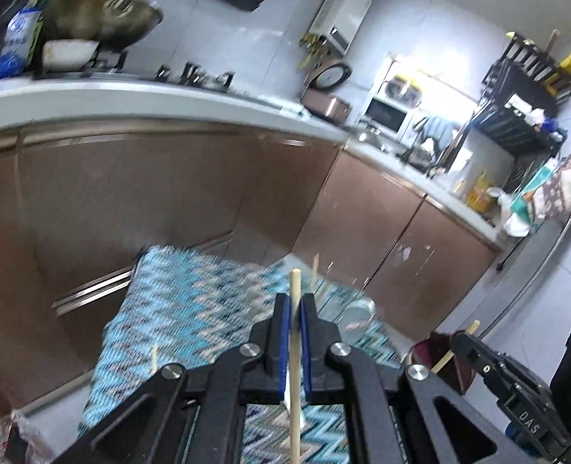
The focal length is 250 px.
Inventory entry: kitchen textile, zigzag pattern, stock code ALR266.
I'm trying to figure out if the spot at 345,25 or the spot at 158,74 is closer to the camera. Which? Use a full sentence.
Of the spot at 345,25 and the spot at 158,74, the shallower in depth is the spot at 158,74.
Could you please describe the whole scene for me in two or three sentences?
This is a kitchen with brown cabinets beneath a long, pale countertop that holds pans, a stove and various other items. In the foreground, dark gripper arms with blue parts meet around a thin, pale wooden stick. Below them is a teal, white and dark cloth with a zigzag pattern.
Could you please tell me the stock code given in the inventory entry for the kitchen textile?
The stock code is ALR266.
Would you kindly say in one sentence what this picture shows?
The picture shows a robotic gripper with a thin wooden stick between its jaws, above a zigzag-patterned cloth in a kitchen.
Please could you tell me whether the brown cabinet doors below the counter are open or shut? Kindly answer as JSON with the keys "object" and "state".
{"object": "brown cabinet doors", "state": "shut"}
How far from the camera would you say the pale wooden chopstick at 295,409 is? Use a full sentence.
As far as I can tell, the pale wooden chopstick at 295,409 is 4 in from the camera.
